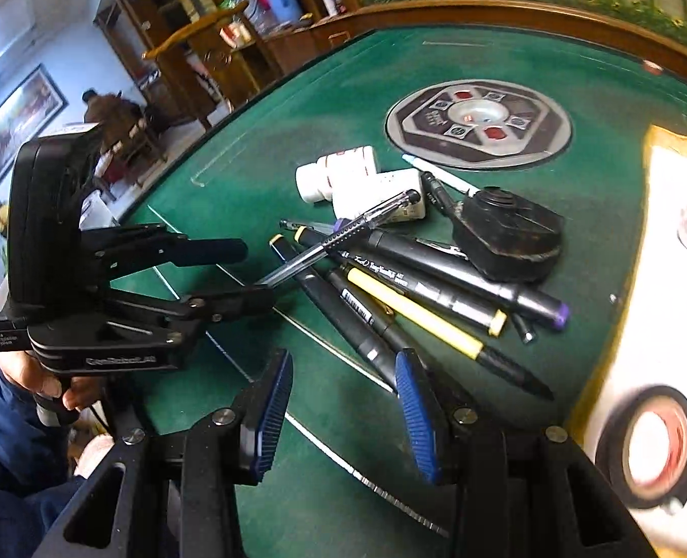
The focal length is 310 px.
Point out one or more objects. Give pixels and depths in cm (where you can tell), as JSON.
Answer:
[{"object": "yellow-rimmed white tray", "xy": [676, 339]}, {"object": "clear-barrelled pen", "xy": [336, 239]}, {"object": "round grey control panel", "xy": [478, 122], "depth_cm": 25.0}]

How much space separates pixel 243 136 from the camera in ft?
1.325

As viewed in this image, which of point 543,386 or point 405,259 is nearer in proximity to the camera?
point 543,386

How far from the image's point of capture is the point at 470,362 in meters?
0.144

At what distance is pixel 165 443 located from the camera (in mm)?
69

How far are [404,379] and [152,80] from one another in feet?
15.107

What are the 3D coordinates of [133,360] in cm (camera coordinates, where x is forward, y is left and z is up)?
(11.0, 9.1, -3.6)

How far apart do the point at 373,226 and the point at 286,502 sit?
0.164 meters

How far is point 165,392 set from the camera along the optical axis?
19.2 centimetres

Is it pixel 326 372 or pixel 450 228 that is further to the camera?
pixel 450 228

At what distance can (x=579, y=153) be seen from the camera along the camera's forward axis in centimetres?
19.3

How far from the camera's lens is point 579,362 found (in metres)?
0.121

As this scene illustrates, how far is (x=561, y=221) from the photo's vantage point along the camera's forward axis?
14.0 cm

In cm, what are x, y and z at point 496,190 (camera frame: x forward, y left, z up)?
(15.6, -8.6, 5.0)

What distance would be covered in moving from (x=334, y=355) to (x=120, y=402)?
0.179 meters

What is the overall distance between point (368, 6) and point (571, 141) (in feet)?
4.804

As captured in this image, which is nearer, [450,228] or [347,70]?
[450,228]

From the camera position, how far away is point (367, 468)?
0.131 meters
